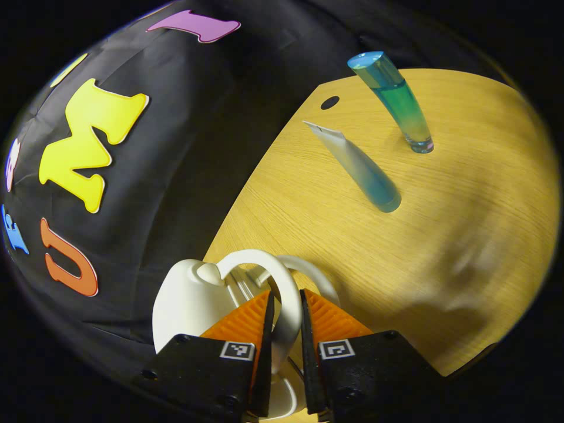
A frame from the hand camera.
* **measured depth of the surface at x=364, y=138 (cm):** 24.8
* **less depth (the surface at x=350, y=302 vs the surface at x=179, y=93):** surface at x=350, y=302
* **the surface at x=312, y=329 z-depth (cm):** 8.0
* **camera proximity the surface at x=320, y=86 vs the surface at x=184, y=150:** surface at x=184, y=150
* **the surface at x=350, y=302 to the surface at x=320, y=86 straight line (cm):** 59.8
